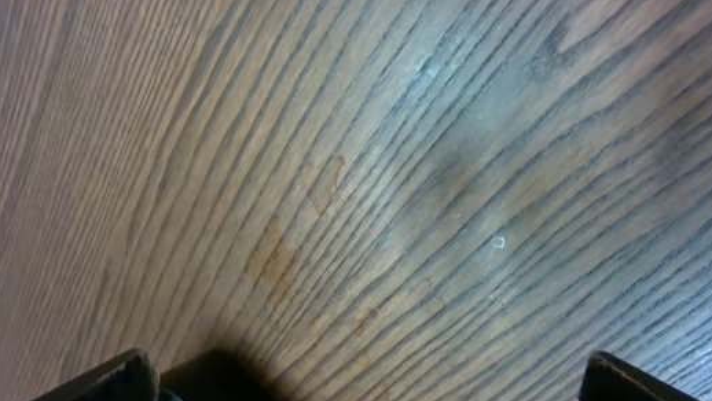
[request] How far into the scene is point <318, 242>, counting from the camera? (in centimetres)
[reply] It's roughly 20.7 centimetres from the lens.
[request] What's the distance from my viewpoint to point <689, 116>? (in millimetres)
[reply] About 138 millimetres.
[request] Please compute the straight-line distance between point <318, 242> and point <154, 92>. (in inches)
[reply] Roughly 4.5 inches in a straight line.
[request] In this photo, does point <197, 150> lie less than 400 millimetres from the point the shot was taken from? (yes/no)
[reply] yes
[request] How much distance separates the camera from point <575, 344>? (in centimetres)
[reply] It's 16.9 centimetres away.
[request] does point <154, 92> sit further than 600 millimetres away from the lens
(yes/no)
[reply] no
